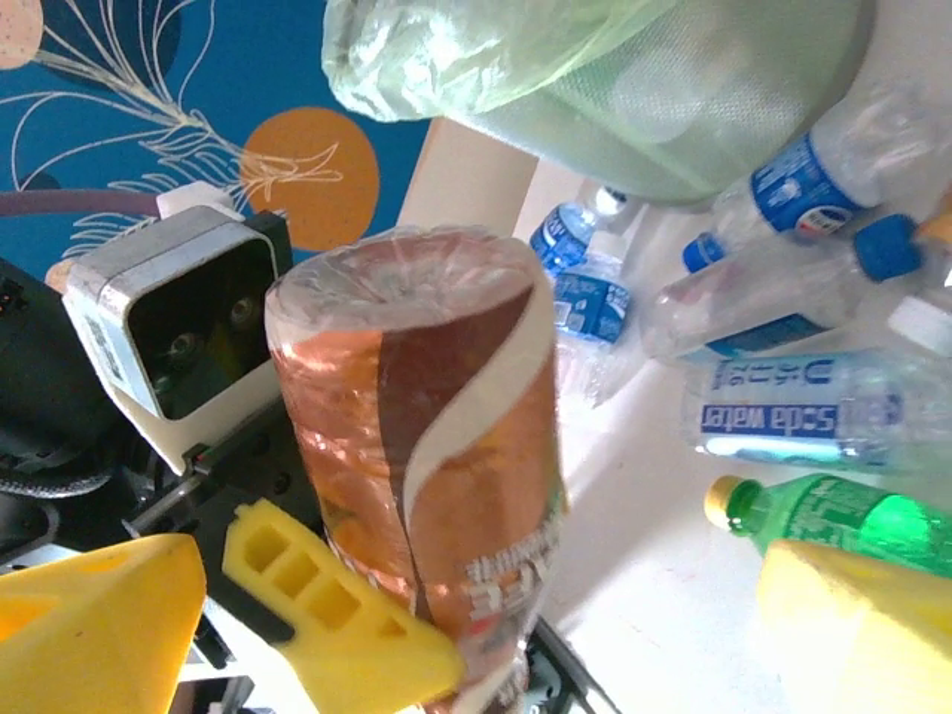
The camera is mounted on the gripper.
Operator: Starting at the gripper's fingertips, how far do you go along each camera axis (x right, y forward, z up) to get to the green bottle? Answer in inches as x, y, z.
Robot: (6.2, 6.6, -1.4)
